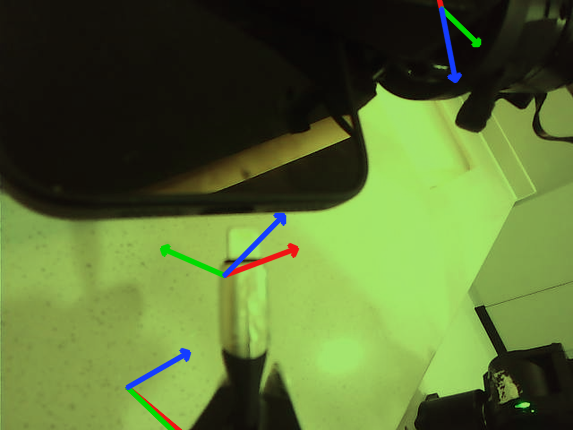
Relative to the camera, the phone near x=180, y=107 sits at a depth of 3 inches.
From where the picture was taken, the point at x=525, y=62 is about 6 inches away.
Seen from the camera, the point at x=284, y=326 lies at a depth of 9 inches.
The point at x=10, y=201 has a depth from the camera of 6 inches.
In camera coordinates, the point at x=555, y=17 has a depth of 6 inches.
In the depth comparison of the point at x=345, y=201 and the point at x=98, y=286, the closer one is the point at x=345, y=201.
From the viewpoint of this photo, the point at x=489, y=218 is 31 inches away.
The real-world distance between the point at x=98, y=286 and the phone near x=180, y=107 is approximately 4 inches.
